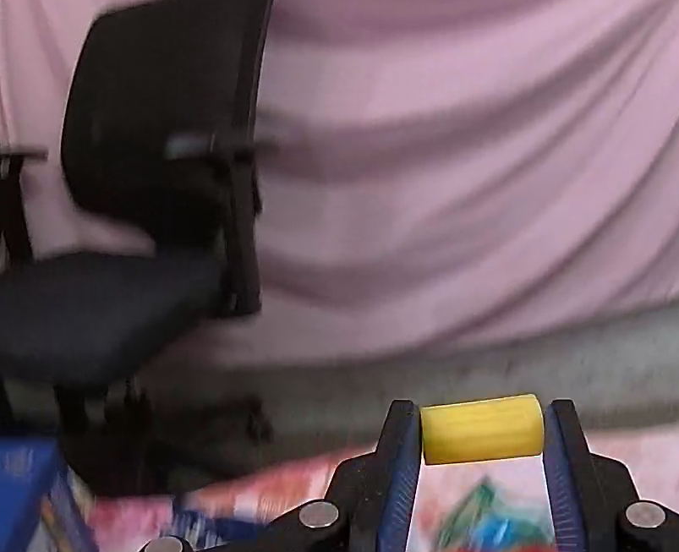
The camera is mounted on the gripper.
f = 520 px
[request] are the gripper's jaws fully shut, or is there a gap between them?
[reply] there's a gap between them, so they're partly open.
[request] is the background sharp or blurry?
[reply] it's a bit blurry, including the chair and the draped fabric.
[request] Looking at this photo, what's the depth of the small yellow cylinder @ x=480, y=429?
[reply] Looking through the camera, the small yellow cylinder @ x=480, y=429 is about 108 mm away.
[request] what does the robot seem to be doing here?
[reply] it seems to be picking up or moving a small yellow object.
